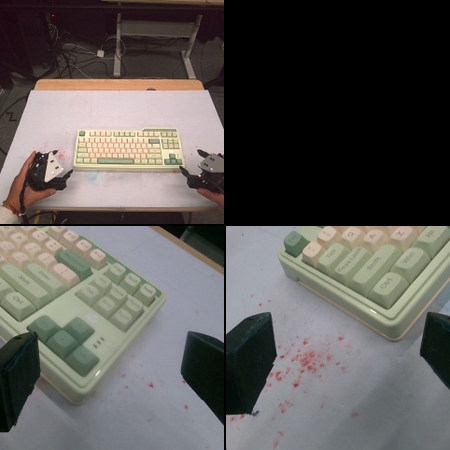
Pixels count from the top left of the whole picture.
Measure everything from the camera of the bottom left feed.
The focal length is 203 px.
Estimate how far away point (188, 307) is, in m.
0.281
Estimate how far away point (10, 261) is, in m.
0.183
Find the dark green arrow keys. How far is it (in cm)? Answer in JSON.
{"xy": [63, 339], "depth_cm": 14.8}
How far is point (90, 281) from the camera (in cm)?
20.1
